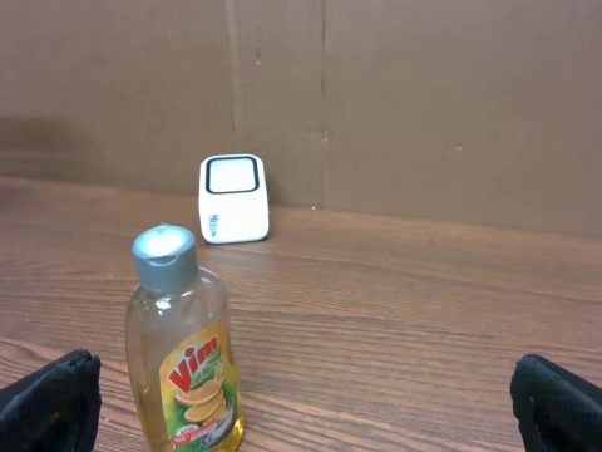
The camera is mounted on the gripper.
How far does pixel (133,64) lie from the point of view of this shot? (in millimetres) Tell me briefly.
About 659 mm from the camera.
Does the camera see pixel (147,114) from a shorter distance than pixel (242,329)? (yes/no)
no
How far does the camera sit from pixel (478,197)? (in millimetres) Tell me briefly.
Somewhere near 575 mm.
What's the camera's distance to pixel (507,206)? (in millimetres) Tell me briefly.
Pixel (507,206) sits about 567 mm away.
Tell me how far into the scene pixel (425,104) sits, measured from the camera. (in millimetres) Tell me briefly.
About 544 mm.
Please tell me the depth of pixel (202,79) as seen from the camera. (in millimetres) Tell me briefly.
About 632 mm.
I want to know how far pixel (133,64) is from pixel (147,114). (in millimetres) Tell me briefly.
It comes to 80 mm.
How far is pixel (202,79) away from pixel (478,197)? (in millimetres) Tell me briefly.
Roughly 451 mm.
